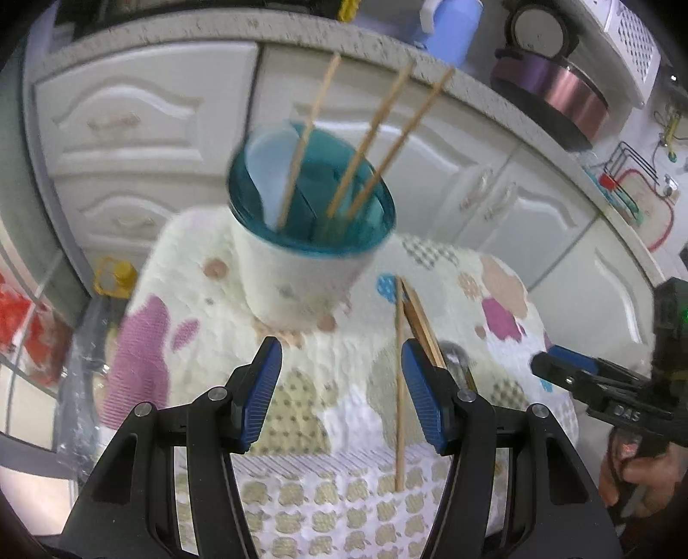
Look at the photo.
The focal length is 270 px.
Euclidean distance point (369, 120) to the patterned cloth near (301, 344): 31.4 cm
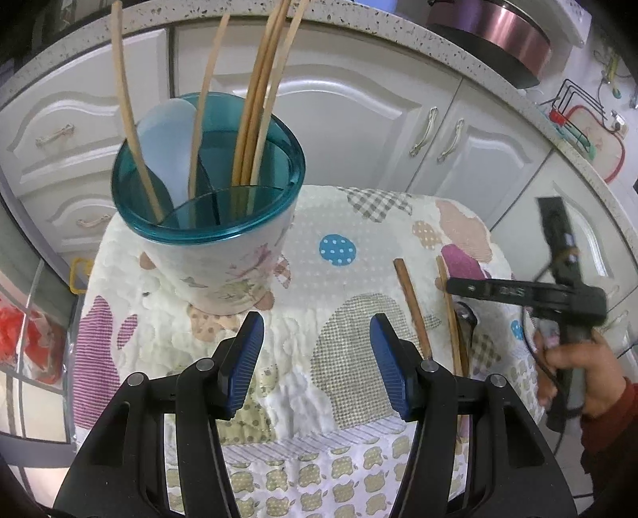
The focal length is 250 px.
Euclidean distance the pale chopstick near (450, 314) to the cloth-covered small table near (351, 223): 15.9 cm
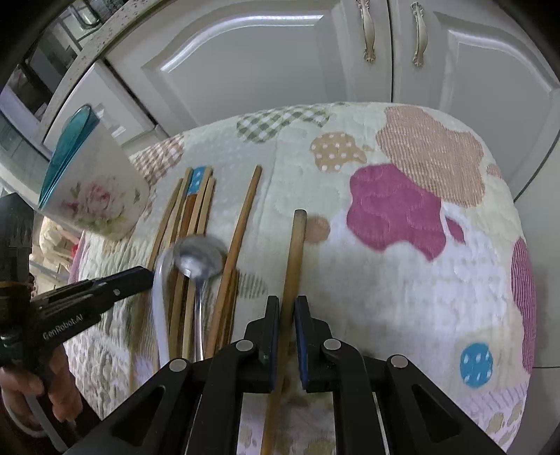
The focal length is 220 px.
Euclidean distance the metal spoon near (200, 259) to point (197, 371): 9.4 cm
